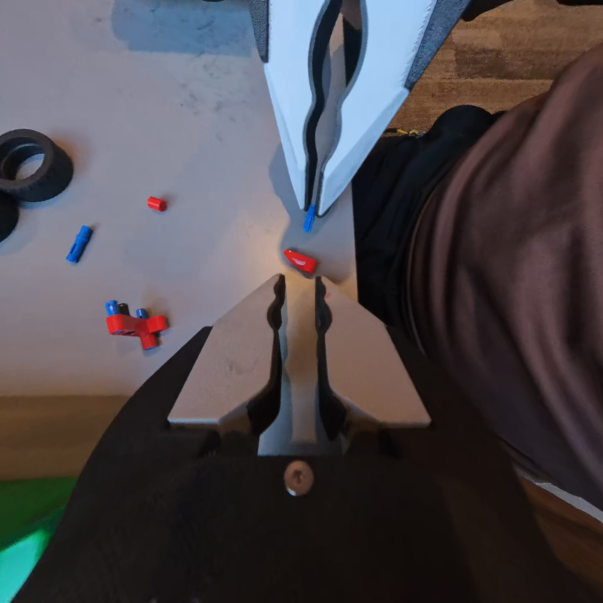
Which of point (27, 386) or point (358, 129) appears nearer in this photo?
point (358, 129)

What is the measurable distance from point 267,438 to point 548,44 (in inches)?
71.04

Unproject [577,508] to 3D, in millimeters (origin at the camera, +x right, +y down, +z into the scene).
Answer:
(540, 405, 496)

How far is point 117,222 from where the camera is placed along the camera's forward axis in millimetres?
162

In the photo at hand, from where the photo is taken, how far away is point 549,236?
0.138 m

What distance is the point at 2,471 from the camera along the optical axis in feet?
0.439

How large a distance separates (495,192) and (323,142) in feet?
0.397

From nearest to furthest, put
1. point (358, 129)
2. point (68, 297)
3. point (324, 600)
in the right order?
1. point (324, 600)
2. point (358, 129)
3. point (68, 297)

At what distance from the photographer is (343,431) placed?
0.073m

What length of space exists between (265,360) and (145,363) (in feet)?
0.341

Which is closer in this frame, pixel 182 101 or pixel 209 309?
pixel 209 309

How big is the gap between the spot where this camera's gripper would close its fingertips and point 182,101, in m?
0.155

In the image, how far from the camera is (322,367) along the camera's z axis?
0.260ft

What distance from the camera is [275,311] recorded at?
10.6 centimetres

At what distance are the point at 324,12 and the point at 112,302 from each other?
150 millimetres

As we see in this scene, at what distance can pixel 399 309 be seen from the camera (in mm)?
257

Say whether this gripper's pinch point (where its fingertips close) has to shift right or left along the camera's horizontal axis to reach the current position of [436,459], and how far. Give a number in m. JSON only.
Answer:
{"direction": "right", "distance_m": 0.030}

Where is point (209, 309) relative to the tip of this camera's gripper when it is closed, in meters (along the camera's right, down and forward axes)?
(-0.055, 0.020, 0.001)

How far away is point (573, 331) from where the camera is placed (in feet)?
0.422

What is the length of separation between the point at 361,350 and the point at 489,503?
45 mm

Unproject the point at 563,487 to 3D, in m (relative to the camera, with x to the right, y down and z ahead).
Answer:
(0.193, 0.137, 0.186)

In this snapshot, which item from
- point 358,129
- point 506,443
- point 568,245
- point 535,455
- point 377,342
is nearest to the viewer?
point 377,342

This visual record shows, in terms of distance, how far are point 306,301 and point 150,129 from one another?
162mm

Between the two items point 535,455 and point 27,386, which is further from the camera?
point 535,455

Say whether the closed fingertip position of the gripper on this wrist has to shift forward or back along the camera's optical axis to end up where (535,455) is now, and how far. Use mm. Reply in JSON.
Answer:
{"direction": "forward", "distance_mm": 26}

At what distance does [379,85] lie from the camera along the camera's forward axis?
0.333 ft

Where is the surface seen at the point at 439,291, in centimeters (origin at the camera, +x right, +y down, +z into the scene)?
(10.8, -0.8, 19.8)
